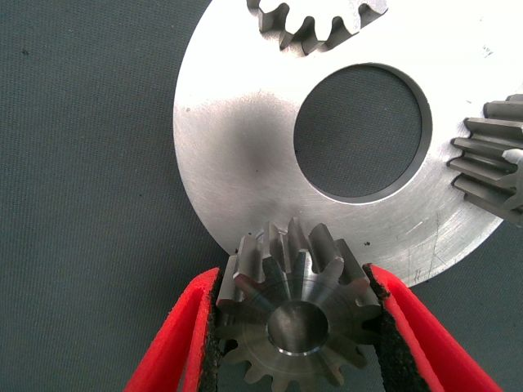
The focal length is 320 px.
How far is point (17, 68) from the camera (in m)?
0.10
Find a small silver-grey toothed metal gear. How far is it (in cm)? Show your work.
Pixel: (296, 314)
Opposite edges: (220, 289), (362, 323)
Apparent span = √((362 - 220)² + (323 - 289)²) = 146 px
Actual span ≈ 3.7 cm
Depth = focal length · actual span / apparent span = 320 · 3.7 / 146 = 8.1 cm
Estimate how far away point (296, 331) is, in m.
0.08
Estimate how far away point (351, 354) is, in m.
0.08
